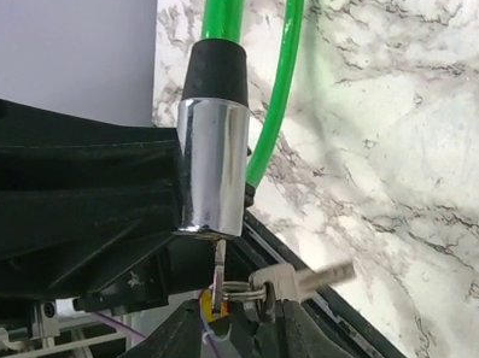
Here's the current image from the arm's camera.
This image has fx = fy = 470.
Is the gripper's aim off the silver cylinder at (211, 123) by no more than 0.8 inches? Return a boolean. False
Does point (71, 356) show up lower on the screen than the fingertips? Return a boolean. True.
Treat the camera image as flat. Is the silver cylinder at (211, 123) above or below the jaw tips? Above.
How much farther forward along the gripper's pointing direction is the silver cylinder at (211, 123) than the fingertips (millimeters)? 32 millimeters.
